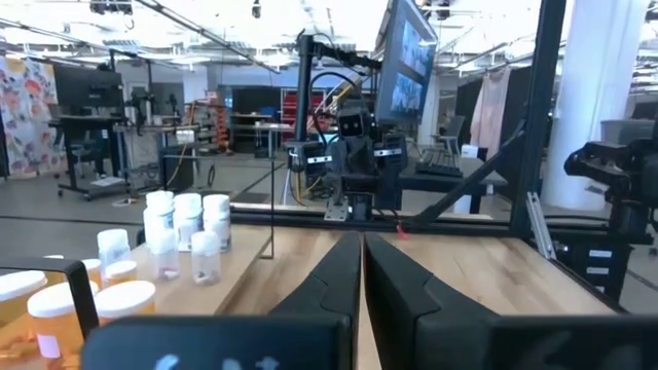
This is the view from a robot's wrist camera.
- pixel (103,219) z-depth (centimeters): 267
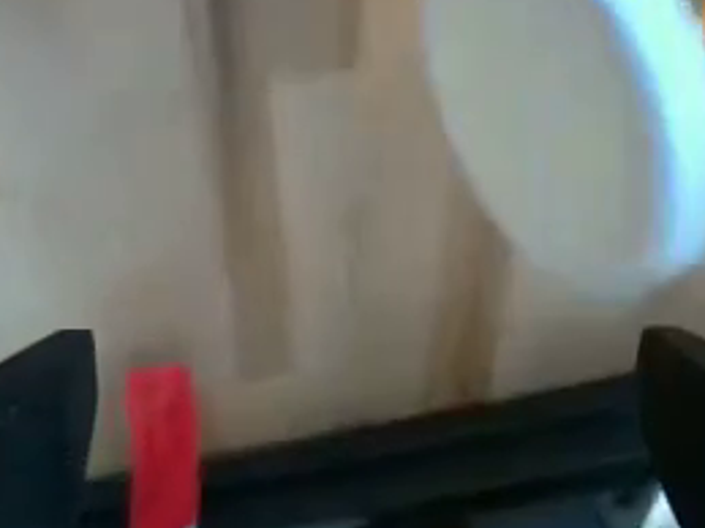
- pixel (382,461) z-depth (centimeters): 19
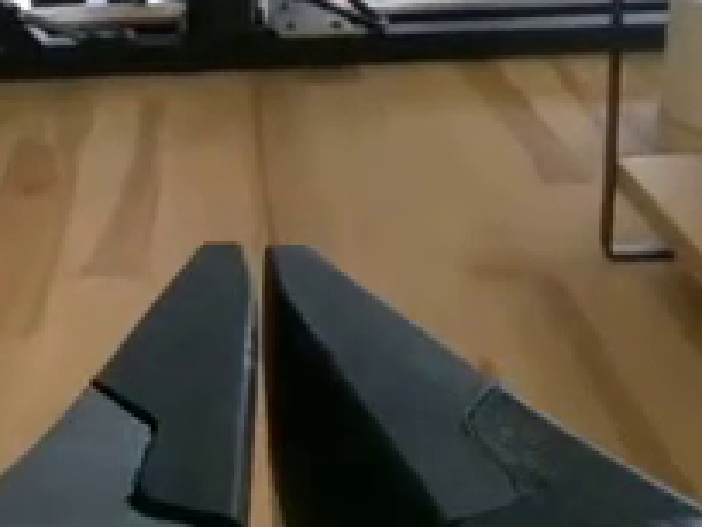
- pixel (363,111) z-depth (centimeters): 68
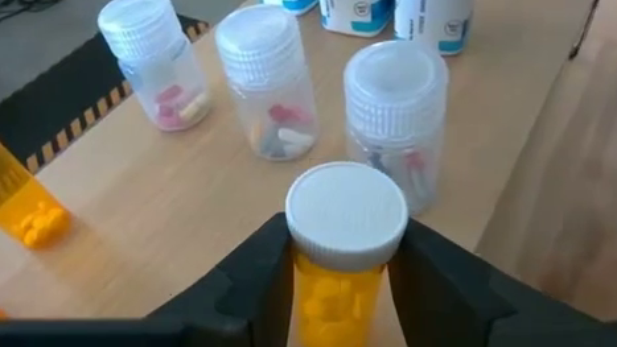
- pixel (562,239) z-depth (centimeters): 20
